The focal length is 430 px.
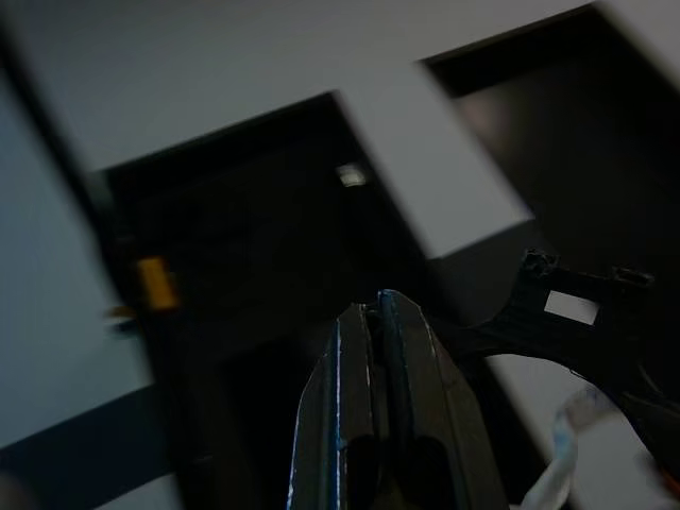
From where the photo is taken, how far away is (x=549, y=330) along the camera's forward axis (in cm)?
14.5
